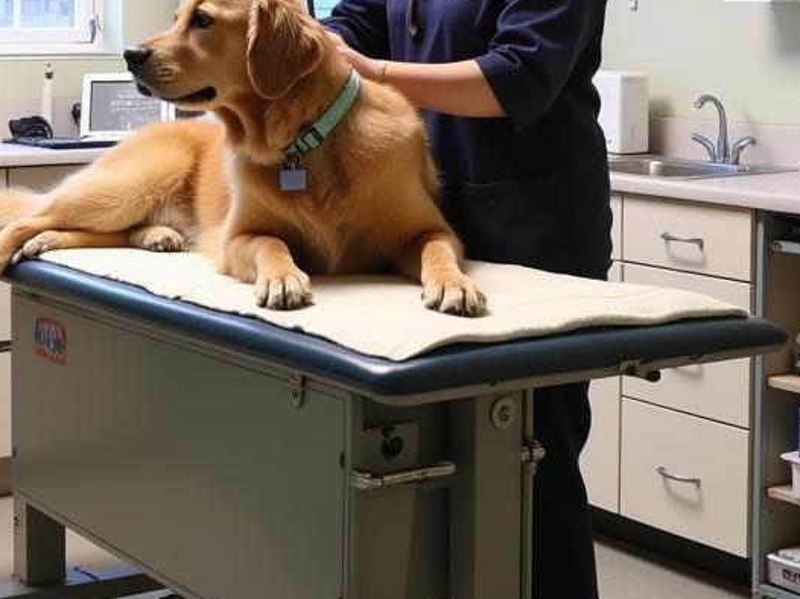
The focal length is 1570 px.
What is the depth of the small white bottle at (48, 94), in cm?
455.9
